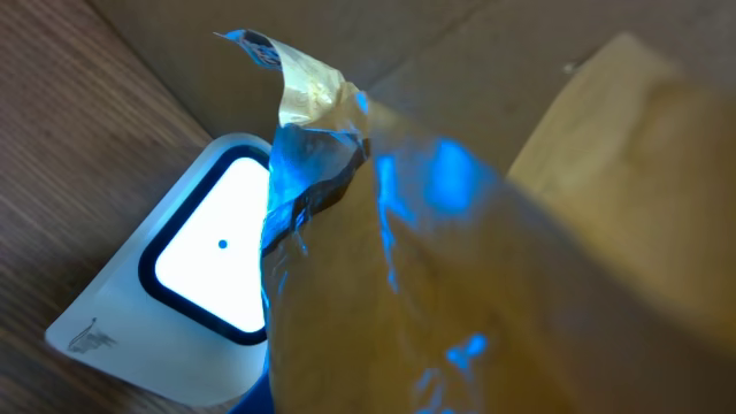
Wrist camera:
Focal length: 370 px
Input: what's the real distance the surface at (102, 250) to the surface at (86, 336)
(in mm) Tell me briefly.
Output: Approximately 65 millimeters.
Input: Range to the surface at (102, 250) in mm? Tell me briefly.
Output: Looks like 208 millimeters.
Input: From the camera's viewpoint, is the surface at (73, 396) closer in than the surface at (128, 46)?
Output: Yep.
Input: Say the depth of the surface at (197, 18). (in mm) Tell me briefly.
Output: 238 millimeters or so.
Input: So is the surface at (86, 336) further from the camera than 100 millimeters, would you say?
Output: Yep.
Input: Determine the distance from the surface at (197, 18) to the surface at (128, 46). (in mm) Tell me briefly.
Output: 61 millimeters or so.
